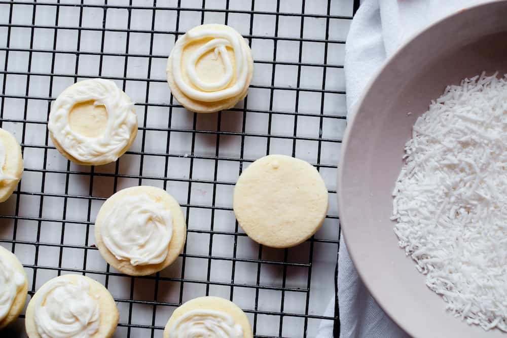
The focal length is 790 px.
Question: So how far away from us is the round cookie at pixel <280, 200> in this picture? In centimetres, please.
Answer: 43.5

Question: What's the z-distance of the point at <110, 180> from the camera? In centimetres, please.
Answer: 46.1

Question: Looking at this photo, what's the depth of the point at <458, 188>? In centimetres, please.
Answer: 40.6

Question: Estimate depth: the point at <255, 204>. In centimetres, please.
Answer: 43.5

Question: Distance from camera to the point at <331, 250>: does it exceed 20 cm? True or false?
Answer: true

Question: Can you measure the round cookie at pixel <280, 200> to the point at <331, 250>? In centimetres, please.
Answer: 4.5

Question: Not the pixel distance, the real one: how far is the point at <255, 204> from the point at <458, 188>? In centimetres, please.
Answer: 10.8

